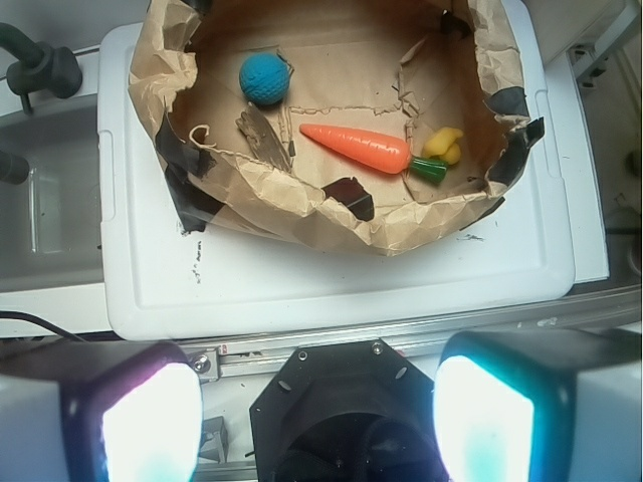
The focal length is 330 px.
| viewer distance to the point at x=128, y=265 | 10.9 inches |
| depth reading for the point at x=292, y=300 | 10.9 inches |
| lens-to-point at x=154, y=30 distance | 7.0 inches |
